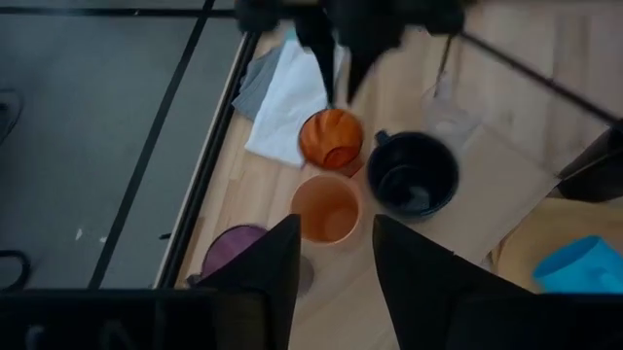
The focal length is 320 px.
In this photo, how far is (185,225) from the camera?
1.809 ft

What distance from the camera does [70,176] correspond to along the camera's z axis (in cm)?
186.4

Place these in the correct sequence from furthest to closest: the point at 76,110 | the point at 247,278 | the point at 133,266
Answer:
the point at 76,110, the point at 133,266, the point at 247,278

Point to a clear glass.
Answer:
(450, 117)

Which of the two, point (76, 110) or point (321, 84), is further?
point (76, 110)

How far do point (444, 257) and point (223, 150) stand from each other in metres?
0.558

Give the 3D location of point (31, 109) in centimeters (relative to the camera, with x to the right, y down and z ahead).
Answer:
(-193.5, -47.0, 214.0)

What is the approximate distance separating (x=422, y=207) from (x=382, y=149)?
111 millimetres

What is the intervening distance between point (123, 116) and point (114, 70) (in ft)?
1.296

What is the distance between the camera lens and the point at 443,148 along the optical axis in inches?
13.91

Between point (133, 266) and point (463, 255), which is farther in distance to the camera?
point (133, 266)

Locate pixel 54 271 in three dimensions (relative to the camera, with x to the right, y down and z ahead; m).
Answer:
(-1.394, 0.506, 1.674)

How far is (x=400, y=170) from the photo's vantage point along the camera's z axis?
424 mm

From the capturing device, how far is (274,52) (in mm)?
618

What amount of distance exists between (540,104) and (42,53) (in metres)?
3.083

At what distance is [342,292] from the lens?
42.1cm

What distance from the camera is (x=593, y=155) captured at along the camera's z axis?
13.40 inches

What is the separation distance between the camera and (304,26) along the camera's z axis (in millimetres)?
244
